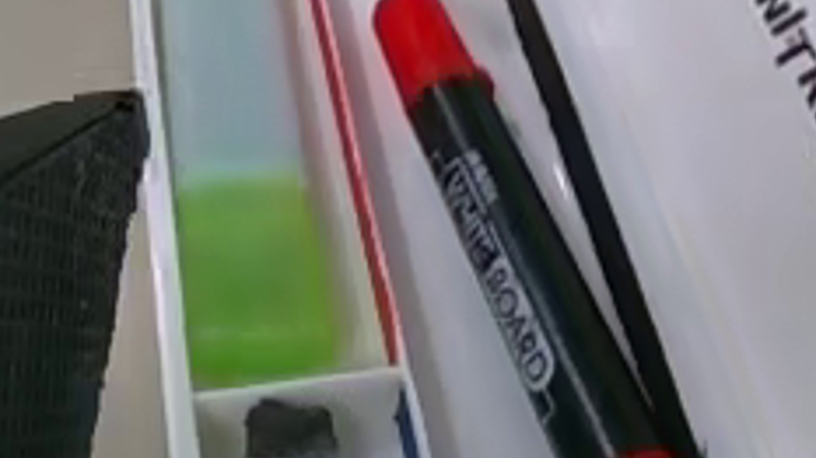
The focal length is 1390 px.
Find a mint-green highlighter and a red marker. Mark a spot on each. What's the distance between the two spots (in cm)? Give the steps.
Mint-green highlighter: pixel (253, 246), depth ≈ 24.9 cm
Red marker: pixel (586, 403), depth ≈ 23.4 cm
Offset across the image ≈ 6.4 cm
Depth offset = 24.9 − 23.4 = 1.5 cm
Total distance = √(offset across the image² + depth offset²) = √(6.4² + 1.5²) = 6.6 cm
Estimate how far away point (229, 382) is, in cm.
23.5
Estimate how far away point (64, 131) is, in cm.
9.0
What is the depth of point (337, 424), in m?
0.235
